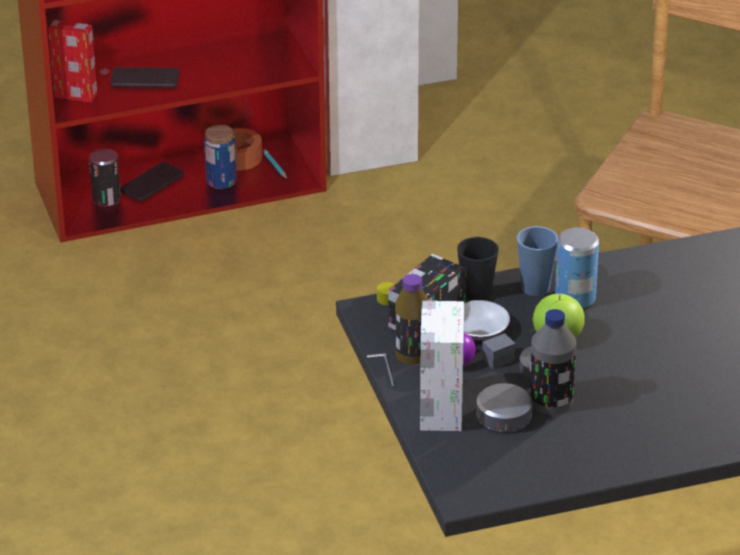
Checking: how far is the can seen at (504, 408) from my camera right now (feet)? Digits only.

13.0

Distance from camera to the bottle seen at (409, 320): does it exceed 32 ft? Reply YES or NO.

NO

which is deeper the surface at (500, 263) or the bowl seen at (484, 320)

surface at (500, 263)

What depth does the camera see the surface at (459, 429) at (feet)? Digits only.

13.0

Give me the direct distance from the bottle seen at (409, 320) to the surface at (475, 252). Use feet. Digits only.

0.8

Estimate the distance from the camera to the surface at (659, 210). Use feet. Digits only.

17.1

Depth reading at the surface at (382, 32) (feet)? Digits only.

19.5

